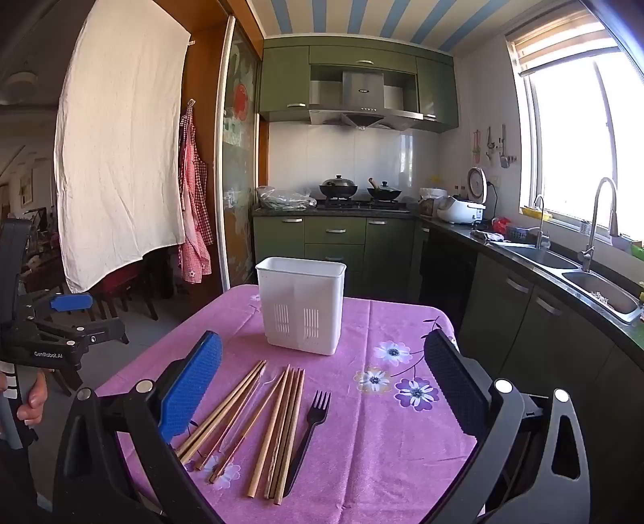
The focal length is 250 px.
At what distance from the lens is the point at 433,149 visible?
7.059ft

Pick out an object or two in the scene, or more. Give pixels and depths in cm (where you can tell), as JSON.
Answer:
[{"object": "window", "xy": [580, 141]}, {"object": "fork", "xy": [312, 422], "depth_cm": 28.6}, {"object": "white holder", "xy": [302, 306], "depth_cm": 39.9}, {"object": "sink", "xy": [596, 290]}, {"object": "white sheet", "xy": [121, 161], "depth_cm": 76.2}]

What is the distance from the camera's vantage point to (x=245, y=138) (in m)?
1.621

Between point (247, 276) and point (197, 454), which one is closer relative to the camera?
point (197, 454)

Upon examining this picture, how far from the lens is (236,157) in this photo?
1514 mm

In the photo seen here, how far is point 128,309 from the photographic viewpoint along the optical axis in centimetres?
179.6

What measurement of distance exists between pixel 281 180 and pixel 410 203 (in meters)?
1.263

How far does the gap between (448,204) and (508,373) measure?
3.710 ft

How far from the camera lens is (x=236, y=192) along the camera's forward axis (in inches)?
61.41

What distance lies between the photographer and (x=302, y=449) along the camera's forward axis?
0.244 metres

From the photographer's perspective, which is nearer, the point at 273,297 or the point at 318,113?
the point at 273,297

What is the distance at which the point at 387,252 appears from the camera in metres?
1.933

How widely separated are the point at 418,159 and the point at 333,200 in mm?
1001

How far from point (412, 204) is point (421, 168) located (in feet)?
1.381

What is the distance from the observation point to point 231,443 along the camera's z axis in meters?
0.242

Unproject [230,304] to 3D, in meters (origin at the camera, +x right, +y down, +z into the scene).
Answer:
(-0.231, 0.098, 0.606)

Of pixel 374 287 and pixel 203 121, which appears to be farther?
pixel 374 287

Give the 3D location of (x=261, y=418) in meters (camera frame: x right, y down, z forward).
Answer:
(-0.081, 0.209, 0.287)
